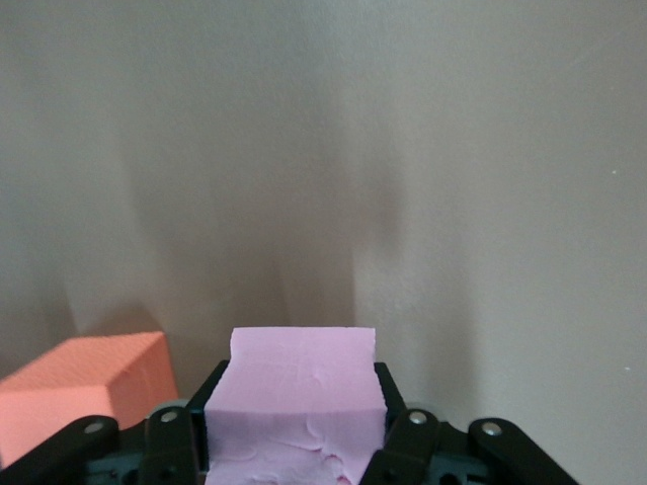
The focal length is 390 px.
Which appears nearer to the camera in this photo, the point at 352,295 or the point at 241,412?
the point at 241,412

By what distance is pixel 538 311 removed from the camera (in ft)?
0.710

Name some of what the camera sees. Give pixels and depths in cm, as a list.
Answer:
- orange cube (87, 390): 17.3 cm
- pink cube (304, 364): 14.3 cm

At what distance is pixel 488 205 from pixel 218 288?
0.156m

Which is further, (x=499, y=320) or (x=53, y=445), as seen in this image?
(x=499, y=320)

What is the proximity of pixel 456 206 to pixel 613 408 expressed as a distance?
0.504ft

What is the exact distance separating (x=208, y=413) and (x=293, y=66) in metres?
0.164

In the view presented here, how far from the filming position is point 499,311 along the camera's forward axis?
0.218 metres

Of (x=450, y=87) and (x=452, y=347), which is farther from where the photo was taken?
(x=452, y=347)

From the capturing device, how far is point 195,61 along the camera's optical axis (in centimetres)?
20.1

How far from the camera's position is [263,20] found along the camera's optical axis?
0.642 feet

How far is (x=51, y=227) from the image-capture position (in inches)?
8.77

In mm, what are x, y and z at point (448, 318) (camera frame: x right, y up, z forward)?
(70, -43, 220)

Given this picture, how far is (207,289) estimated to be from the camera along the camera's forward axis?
8.86 inches

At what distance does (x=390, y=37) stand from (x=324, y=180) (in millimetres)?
77

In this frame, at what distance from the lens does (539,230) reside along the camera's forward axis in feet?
0.682

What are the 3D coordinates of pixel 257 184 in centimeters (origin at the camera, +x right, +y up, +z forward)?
(-3.5, 3.1, 21.1)

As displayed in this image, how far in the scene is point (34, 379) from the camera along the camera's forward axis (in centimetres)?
18.7
